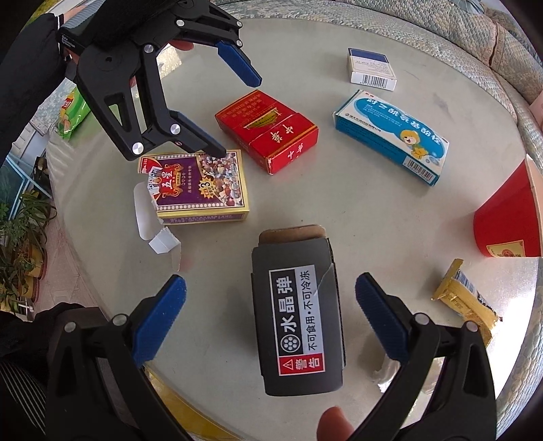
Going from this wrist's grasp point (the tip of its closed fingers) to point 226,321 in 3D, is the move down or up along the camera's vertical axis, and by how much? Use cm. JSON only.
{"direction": "down", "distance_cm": 4.1}

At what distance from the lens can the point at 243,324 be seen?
5.43 inches

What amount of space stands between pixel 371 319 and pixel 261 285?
0.217 ft

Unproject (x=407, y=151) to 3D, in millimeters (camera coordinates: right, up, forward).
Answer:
(116, 57, 145)

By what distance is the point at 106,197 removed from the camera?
20.6 cm

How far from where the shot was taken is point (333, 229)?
154 mm

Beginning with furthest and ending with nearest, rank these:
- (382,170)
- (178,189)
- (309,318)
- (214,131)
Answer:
(214,131) > (382,170) > (178,189) > (309,318)

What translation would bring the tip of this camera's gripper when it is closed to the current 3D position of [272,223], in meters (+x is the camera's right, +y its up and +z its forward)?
(-0.001, 0.032, 0.033)

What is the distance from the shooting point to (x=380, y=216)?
0.497ft

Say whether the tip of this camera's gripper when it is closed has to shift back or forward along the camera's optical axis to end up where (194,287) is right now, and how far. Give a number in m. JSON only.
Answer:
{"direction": "forward", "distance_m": 0.023}

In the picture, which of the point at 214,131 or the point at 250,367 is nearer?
the point at 250,367

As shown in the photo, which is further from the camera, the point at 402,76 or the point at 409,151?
the point at 402,76

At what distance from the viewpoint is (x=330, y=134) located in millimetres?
186

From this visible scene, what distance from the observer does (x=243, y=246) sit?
0.159 metres

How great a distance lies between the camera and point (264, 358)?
0.105m

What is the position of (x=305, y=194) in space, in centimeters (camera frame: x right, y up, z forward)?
(2.7, 1.9, 16.7)

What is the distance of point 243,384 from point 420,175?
0.227 metres

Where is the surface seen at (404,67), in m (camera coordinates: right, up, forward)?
(0.222, 0.251, 0.226)

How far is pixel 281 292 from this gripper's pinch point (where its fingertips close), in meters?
0.015

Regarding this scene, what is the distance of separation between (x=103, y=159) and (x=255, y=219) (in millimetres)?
277

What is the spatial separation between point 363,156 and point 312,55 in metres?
0.218

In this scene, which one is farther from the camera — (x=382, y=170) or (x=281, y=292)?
(x=382, y=170)

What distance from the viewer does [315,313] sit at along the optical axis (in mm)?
110

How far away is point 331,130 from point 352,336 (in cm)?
18.4

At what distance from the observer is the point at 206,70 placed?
0.274 meters

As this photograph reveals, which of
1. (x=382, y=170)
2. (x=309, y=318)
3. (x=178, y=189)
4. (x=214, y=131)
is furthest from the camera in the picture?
(x=214, y=131)

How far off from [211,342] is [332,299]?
98mm
